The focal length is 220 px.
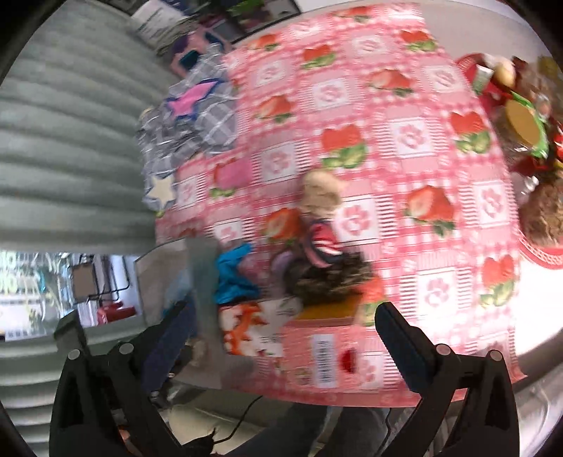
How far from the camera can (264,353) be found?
0.994 ft

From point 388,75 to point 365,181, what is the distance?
0.24 meters

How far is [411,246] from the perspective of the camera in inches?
11.07

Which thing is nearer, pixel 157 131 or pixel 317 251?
pixel 317 251

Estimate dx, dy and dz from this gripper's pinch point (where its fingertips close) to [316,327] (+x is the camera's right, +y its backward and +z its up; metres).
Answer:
(0.030, -0.059, -0.044)

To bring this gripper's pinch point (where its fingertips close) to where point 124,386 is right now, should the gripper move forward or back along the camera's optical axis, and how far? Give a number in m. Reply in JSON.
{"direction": "back", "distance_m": 0.086}

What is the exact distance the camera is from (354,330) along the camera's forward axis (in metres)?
0.17

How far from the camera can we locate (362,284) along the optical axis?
11.37 inches

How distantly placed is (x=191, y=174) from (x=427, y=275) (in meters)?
0.52

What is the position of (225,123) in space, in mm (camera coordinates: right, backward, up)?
(-121, -392, 240)

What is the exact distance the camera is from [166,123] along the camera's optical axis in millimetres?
417

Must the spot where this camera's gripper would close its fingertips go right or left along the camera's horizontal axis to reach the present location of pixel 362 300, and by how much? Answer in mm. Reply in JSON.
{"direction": "right", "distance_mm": 108}

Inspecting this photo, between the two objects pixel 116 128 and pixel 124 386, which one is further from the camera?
pixel 116 128

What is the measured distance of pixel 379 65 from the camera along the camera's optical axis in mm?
296

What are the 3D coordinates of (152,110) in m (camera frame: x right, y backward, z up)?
(-0.339, -0.415, 0.335)

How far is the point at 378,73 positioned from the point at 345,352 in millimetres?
461

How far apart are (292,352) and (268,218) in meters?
0.24

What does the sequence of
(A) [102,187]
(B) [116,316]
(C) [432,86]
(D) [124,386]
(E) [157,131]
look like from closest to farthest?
(D) [124,386] → (C) [432,86] → (E) [157,131] → (A) [102,187] → (B) [116,316]

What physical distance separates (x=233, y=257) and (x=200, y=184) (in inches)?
7.97

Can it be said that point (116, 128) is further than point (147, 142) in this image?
Yes

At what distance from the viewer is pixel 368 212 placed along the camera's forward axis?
312 millimetres

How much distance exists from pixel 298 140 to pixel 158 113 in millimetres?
378

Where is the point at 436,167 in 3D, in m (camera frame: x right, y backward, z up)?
(0.240, -0.266, 0.114)

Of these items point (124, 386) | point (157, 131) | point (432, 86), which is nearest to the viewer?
point (124, 386)

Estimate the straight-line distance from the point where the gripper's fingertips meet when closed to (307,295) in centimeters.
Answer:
15.1

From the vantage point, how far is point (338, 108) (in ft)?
1.09

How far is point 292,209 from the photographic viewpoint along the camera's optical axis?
36.2 centimetres
